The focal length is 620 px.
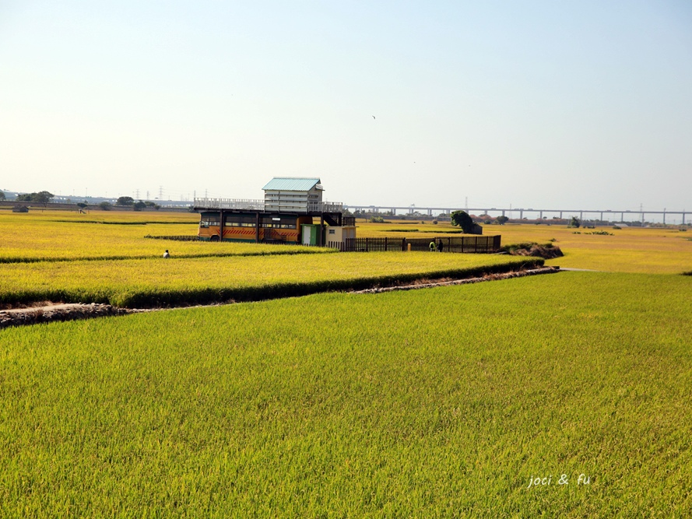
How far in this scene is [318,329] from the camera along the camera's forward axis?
15993mm

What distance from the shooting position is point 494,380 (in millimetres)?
11437

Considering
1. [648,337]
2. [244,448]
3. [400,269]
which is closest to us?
[244,448]

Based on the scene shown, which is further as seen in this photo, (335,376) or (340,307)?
(340,307)

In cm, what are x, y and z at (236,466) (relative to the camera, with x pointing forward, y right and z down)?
(722, -129, 243)

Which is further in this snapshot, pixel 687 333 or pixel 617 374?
pixel 687 333

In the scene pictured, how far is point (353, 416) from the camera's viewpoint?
9.16 metres

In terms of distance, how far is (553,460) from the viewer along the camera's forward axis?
777 cm

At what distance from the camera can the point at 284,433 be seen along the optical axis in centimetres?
837

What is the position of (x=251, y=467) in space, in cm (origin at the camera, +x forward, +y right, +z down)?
(723, -111, 245)

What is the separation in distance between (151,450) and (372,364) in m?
5.66

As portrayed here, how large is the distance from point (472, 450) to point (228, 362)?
18.8 feet

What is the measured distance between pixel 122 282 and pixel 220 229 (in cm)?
2943

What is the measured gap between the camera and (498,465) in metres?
7.50

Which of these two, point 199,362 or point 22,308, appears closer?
point 199,362

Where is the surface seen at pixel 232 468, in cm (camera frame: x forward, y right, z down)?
(718, -133, 244)

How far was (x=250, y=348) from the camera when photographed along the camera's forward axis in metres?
13.5

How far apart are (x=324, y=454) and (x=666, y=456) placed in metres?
4.46

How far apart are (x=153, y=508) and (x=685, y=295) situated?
26320mm

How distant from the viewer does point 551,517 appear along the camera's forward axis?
21.0 ft

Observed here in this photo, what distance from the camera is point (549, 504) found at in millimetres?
6669

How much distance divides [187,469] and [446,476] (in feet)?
9.88

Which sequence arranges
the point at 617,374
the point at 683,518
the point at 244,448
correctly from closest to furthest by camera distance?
the point at 683,518, the point at 244,448, the point at 617,374
